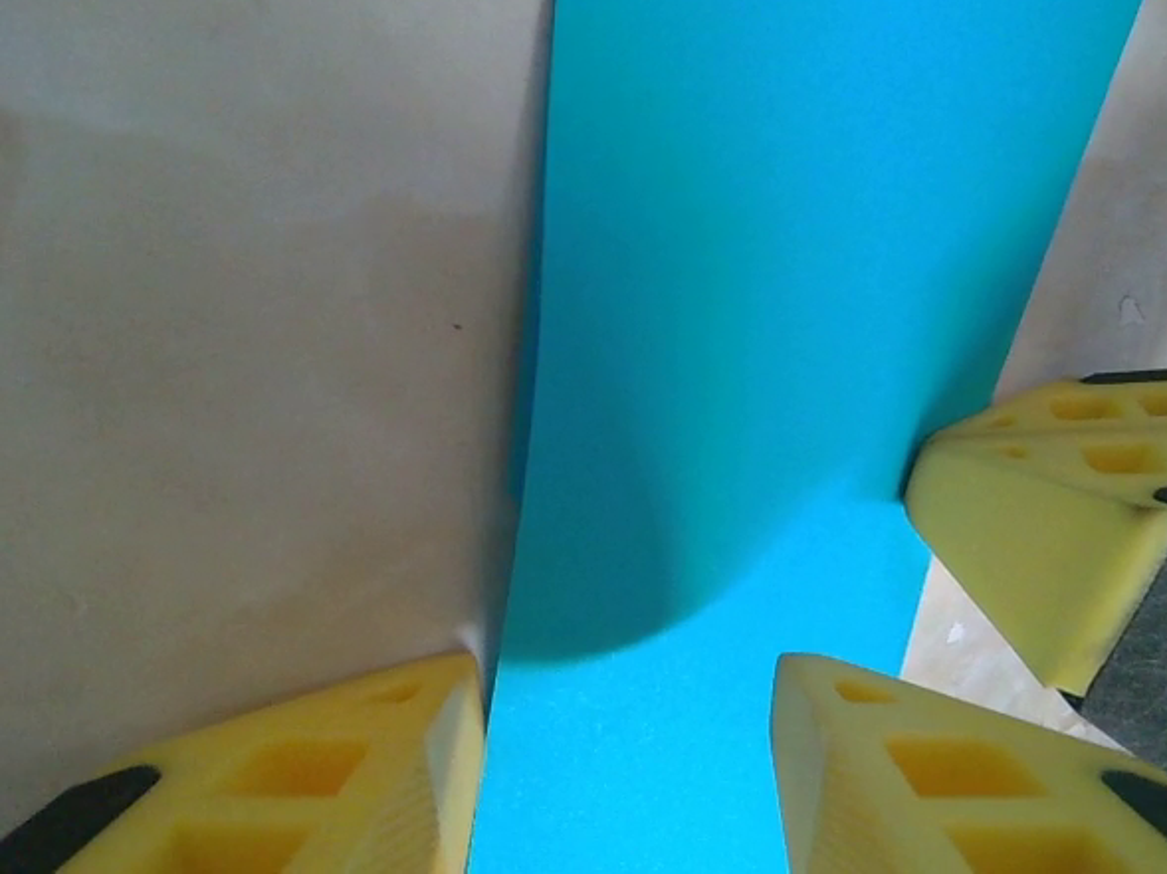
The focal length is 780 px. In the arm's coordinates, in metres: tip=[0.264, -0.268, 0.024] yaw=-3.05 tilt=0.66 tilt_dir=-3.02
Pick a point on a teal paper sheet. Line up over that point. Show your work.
Teal paper sheet: pixel (817, 135)
Going straight down, the gripper lands at: (579, 642)
Gap right in the picture ≈ 0.035 m
Gap up in the picture ≈ 0.060 m
Picture right, in the arm's axes = (cos(yaw), sin(yaw)) = (cos(-3.05), sin(-3.05)) = (-0.996, -0.091)
Picture up, in the arm's axes = (-sin(yaw), cos(yaw)) = (0.091, -0.996)
Move = gap right × picture right + gap up × picture up = 0.035 × (-0.996, -0.091) + 0.060 × (0.091, -0.996) = (-0.029, -0.063) m
Goal = tip + move = (0.264, -0.268) + (-0.029, -0.063) = (0.235, -0.331) m
Distance to move = √((-0.029)² + (-0.063)²) = 0.069 m
Lined up already (within 0.02 m)? 0.069 ≥ 0.02, so no
